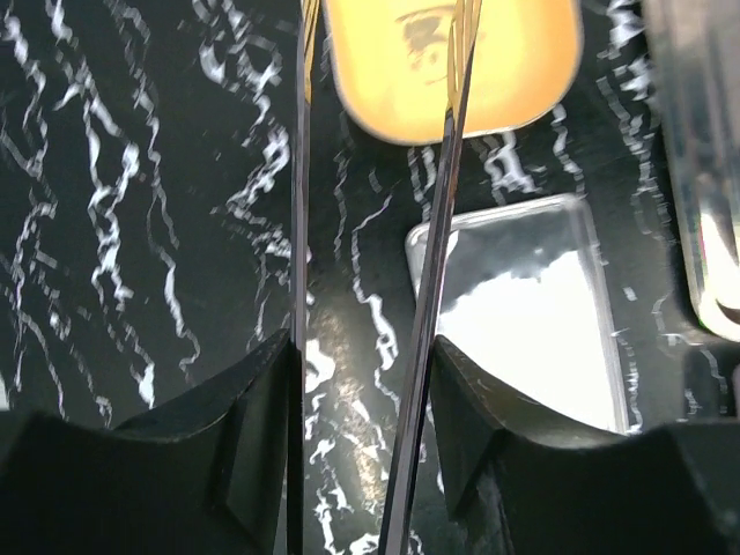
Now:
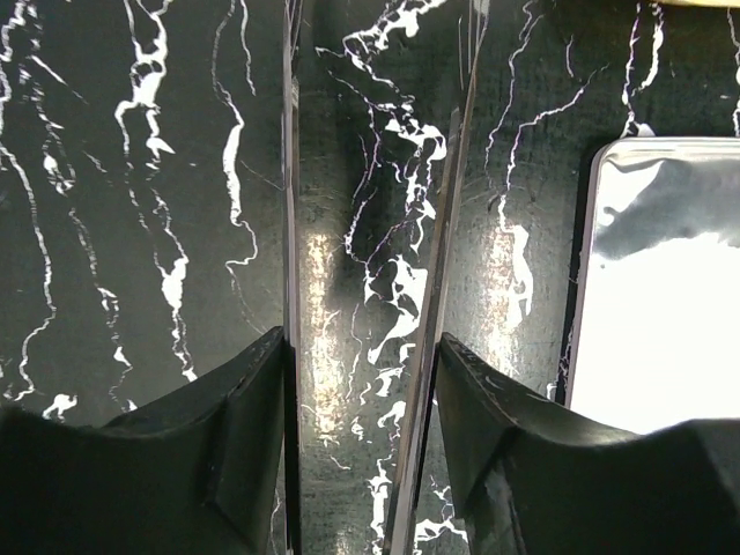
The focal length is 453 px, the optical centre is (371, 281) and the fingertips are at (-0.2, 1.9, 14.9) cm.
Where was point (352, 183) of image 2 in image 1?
[252, 292]
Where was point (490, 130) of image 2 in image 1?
[334, 237]
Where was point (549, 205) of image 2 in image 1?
[388, 277]
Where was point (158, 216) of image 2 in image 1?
[129, 341]
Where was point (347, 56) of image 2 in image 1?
[230, 212]
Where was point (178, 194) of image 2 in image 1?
[140, 322]
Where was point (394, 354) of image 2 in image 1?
[309, 405]
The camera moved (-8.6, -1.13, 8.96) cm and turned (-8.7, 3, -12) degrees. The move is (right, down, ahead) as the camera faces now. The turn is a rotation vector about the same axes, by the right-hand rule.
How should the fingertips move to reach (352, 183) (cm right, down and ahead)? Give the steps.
Same point in image 1: (252, 292)
Lens distortion: small
Without the rotation = (252, 292) rotated by (8.7, -3, 12) degrees = (232, 195)
Parallax in x = 232 - 352 = -120 px
Pixels from centre = 232 - 371 = -139 px
Depth = (focal length · move right - pixels from centre · move ahead) / parallax = (453 · (-8.6) - (-139) · 8.96) / (-120) = (-3895.8 - (-1245.44)) / (-120) = -2650.36 / (-120) = 22.1 cm
Right of the camera = (x - centre x) · depth / focal length = (352 - 371) · 22.1 / 453 = -0.9 cm
Down from the camera = (y - centre y) · depth / focal length = (183 - 281) · 22.1 / 453 = -4.8 cm
From the fingertips = (right, down, depth) - fingertips = (-0.9, -4.8, 22.1) - (-0.2, 1.9, 14.9) = (-0.7, -6.7, 7.2) cm
Between the fingers? no
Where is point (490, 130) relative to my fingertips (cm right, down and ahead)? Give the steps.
Same point in image 1: (334, 237)
Lens distortion: small
Without the rotation = (334, 237) rotated by (8.7, -3, 12) degrees = (326, 156)
Parallax in x = 326 - 490 = -164 px
Pixels from centre = 326 - 371 = -45 px
Depth = (focal length · move right - pixels from centre · move ahead) / parallax = (453 · (-8.6) - (-45) · 8.96) / (-164) = (-3895.8 - (-403.2)) / (-164) = -3492.6 / (-164) = 21.3 cm
Right of the camera = (x - centre x) · depth / focal length = (490 - 371) · 21.3 / 453 = 5.6 cm
Down from the camera = (y - centre y) · depth / focal length = (130 - 281) · 21.3 / 453 = -7.1 cm
From the fingertips = (right, down, depth) - fingertips = (5.6, -7.1, 21.3) - (-0.2, 1.9, 14.9) = (5.8, -9.0, 6.4) cm
Between the fingers? no
